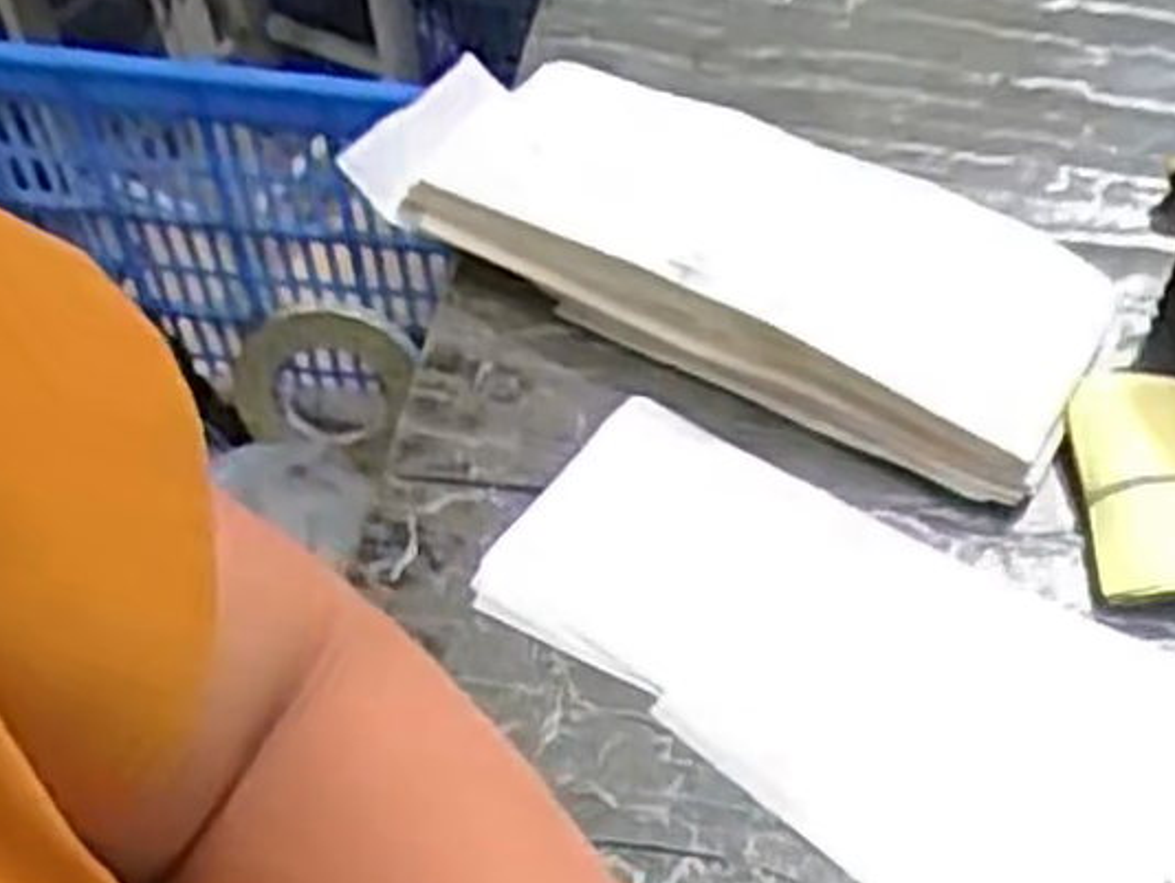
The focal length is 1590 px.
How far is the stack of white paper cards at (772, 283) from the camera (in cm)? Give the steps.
Edges: (372, 126), (1062, 426)
Actual size ≈ 29.4 cm
Size in the image = √((1062 − 372)² + (426 − 126)²) = 752 px
Depth = focal length × actual size / size in the image = 1590 × 29.4 / 752 = 62.2 cm
